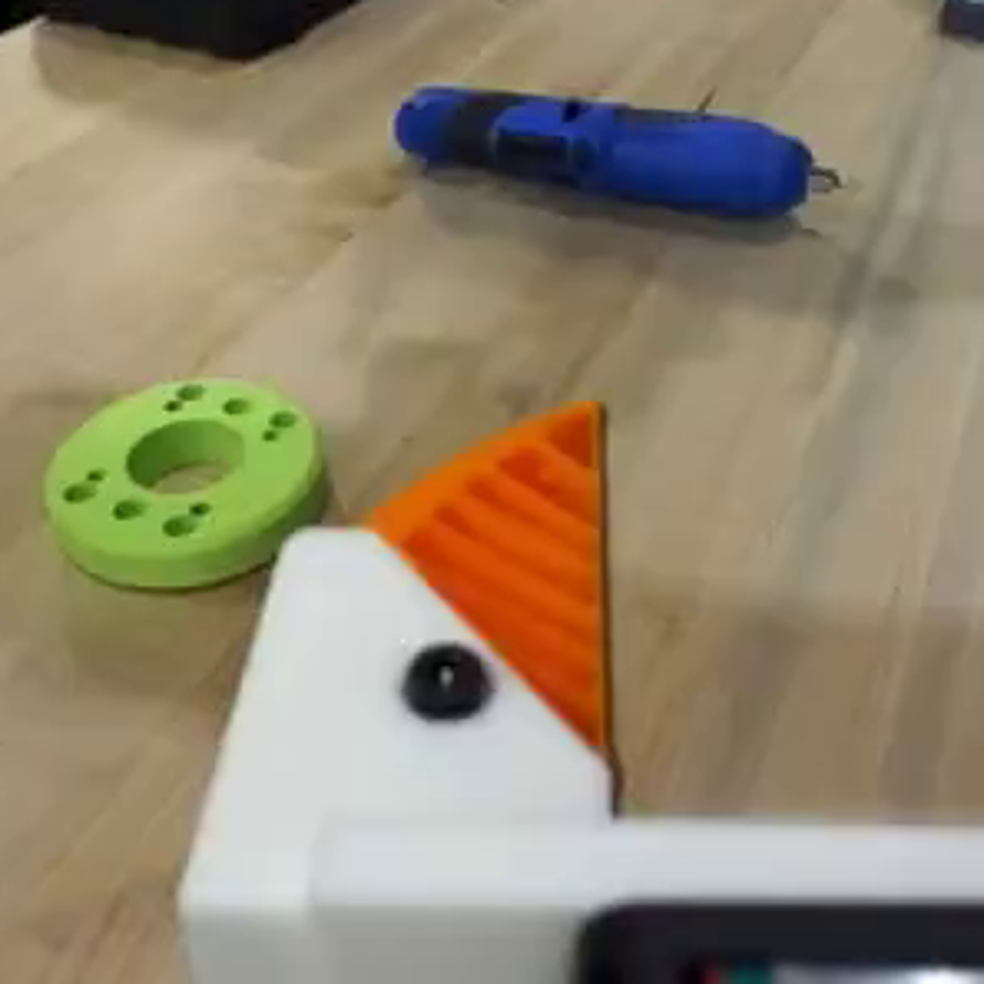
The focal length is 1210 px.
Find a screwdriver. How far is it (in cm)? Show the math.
Location: (720, 167)
Opposite edges: (395, 119), (835, 182)
Size in pixels = √((835 - 395)² + (182 - 119)²) = 444 px
True size ≈ 22.3 cm
Depth = focal length · true size / size in pixels = 1210 · 22.3 / 444 = 60.8 cm
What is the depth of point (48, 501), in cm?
38.2
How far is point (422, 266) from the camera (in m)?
0.538
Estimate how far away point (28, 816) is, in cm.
31.6
